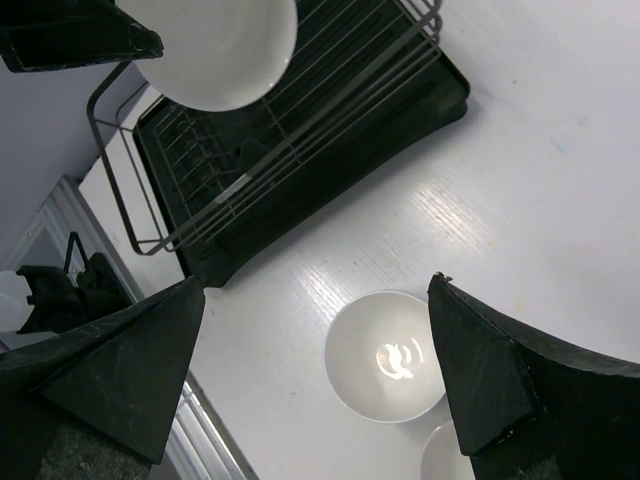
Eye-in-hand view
The held bowl at (221, 51) is on the left or the right of the end effector? Reply in plain English.
=> Pretty sure it's left.
